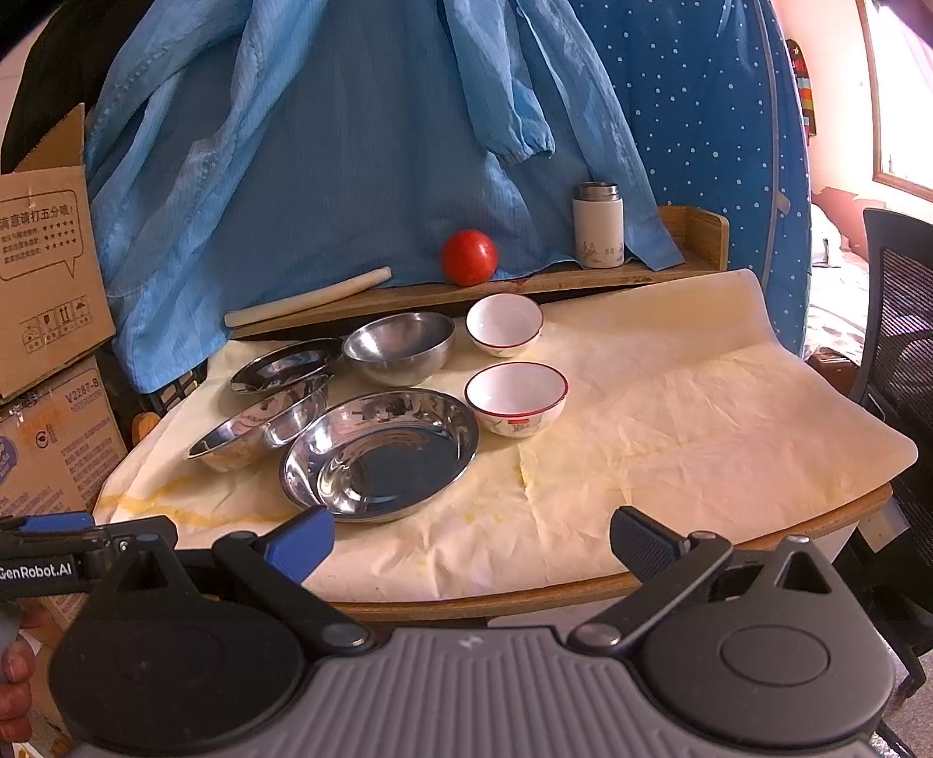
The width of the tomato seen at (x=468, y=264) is 7 cm.
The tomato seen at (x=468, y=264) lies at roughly 49 cm from the camera.
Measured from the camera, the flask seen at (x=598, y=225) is 49 cm away.
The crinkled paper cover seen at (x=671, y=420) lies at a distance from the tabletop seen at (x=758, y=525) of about 14 cm.
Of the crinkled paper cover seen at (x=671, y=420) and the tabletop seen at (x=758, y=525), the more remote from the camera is the crinkled paper cover.
